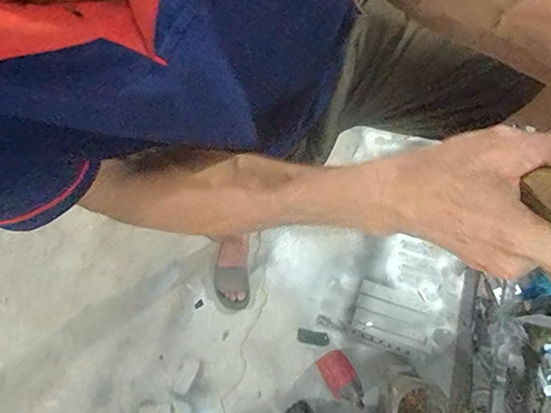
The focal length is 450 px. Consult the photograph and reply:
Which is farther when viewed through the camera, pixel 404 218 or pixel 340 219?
pixel 340 219

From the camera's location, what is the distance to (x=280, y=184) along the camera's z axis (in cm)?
32.9

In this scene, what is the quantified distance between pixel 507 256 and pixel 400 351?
122.5 centimetres

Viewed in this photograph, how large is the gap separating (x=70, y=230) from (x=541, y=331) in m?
1.509

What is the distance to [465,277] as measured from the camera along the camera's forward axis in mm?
1444

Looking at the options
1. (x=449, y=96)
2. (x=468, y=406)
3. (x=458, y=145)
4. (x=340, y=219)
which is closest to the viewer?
(x=458, y=145)

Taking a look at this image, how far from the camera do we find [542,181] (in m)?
0.248

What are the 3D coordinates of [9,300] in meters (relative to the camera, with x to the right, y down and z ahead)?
(-0.810, 0.289, 1.455)

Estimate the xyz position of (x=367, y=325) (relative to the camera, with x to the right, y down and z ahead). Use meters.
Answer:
(0.290, 0.373, 1.402)

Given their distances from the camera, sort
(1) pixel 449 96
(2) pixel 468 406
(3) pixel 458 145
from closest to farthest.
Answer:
(3) pixel 458 145, (1) pixel 449 96, (2) pixel 468 406

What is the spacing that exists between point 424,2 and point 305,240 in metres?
1.181

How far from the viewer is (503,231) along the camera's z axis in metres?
0.244

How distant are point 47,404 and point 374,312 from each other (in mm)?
991

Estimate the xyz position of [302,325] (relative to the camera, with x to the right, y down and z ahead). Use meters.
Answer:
(0.084, 0.365, 1.392)

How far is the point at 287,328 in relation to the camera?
1.399m

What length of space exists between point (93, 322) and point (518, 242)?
1387 millimetres

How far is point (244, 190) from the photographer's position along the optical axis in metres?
0.341

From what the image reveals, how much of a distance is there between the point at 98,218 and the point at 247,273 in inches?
21.31

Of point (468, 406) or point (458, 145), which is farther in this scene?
point (468, 406)

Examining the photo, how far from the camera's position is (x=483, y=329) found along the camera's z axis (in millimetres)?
1353

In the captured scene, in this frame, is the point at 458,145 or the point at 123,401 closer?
the point at 458,145

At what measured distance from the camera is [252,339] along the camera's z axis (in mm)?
1400

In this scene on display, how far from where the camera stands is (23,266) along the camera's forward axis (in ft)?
4.836
